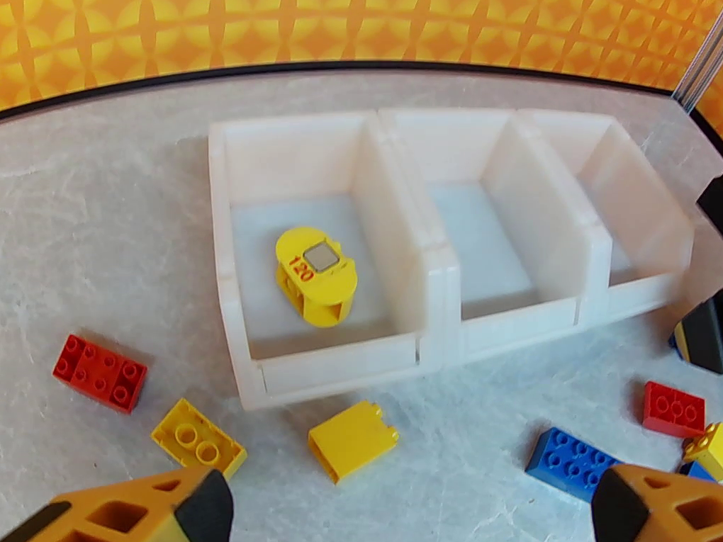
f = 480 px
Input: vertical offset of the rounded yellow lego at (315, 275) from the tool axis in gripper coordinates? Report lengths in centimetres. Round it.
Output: 6 down
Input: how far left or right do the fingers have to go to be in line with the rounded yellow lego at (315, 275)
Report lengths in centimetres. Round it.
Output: 4 left
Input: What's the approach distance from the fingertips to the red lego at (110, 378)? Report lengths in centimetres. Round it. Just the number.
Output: 13
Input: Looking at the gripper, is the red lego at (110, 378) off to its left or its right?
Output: left
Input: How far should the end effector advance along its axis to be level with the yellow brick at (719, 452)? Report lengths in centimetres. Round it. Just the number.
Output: 11
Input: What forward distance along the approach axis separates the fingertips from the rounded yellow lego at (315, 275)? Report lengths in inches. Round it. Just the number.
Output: 8
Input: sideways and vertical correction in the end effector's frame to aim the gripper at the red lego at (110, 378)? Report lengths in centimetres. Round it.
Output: 16 left, 9 down
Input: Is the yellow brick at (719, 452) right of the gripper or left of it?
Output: right
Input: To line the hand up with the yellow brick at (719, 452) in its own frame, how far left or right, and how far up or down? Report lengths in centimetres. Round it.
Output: 26 right, 18 down
